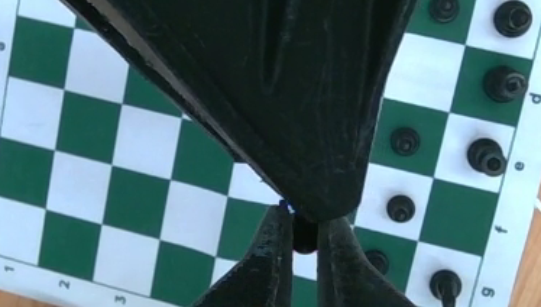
Range to the surface at 394,280?
A: 15.7 centimeters
B: 23.5 centimeters
C: 35.4 centimeters
C: 35.4 centimeters
Range to the surface at 426,226?
A: 62.1 centimeters
B: 34.6 centimeters
C: 111.3 centimeters
D: 199.4 centimeters
B: 34.6 centimeters
Range to the surface at 479,0?
A: 32.6 centimeters
B: 7.2 centimeters
C: 15.3 centimeters
A: 32.6 centimeters
Range to the surface at 489,296?
A: 8.9 centimeters
B: 34.4 centimeters
C: 17.5 centimeters
D: 67.6 centimeters
B: 34.4 centimeters
Range to the surface at 518,34?
A: 7.8 centimeters
B: 31.9 centimeters
C: 64.3 centimeters
D: 15.8 centimeters
B: 31.9 centimeters
